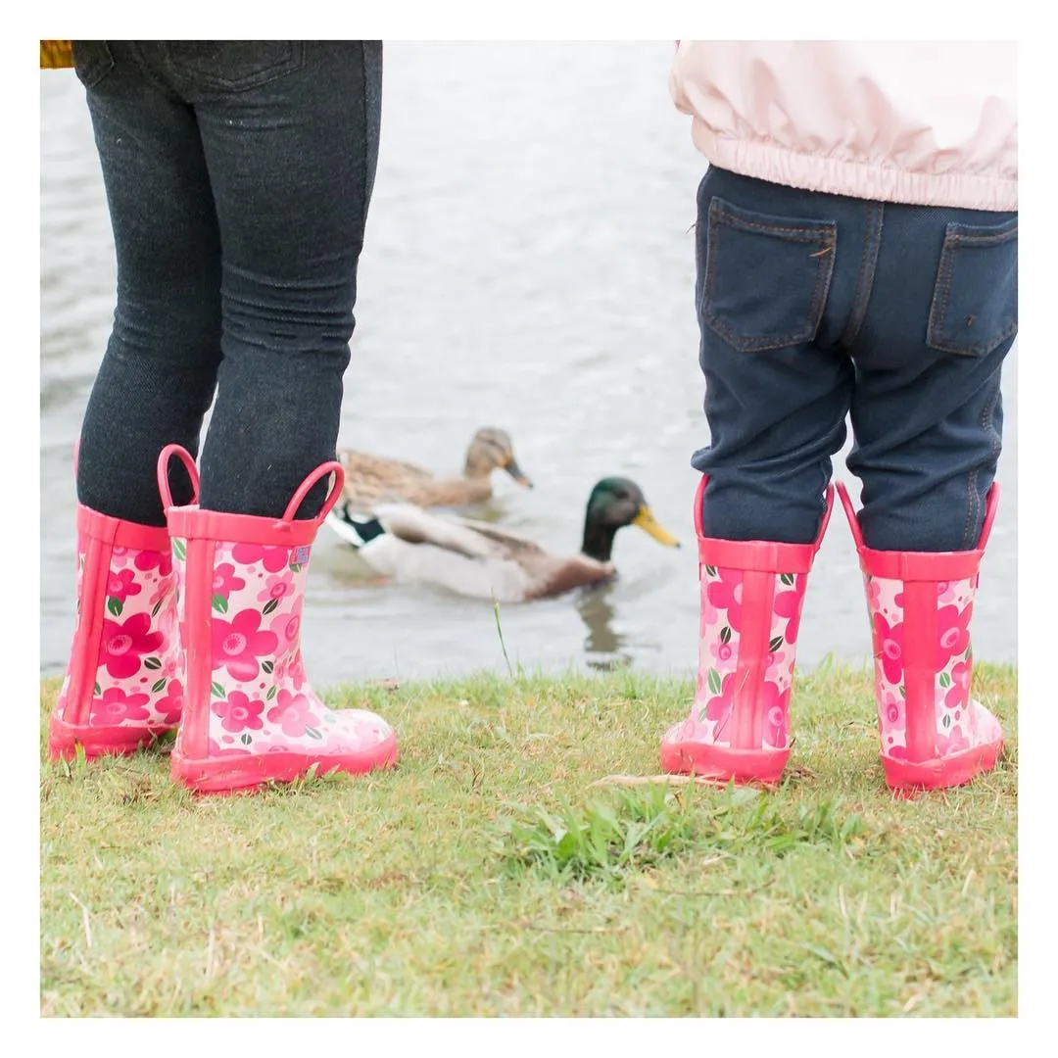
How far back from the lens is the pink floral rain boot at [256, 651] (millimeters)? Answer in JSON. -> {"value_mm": 1445}
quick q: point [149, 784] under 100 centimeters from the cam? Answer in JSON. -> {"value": false}
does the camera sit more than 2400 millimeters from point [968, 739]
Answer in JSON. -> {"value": false}
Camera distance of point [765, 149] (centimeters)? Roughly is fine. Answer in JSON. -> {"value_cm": 133}
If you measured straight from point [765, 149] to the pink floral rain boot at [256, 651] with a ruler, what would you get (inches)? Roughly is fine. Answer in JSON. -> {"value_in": 18}
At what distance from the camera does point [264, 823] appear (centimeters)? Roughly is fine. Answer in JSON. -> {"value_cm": 138}
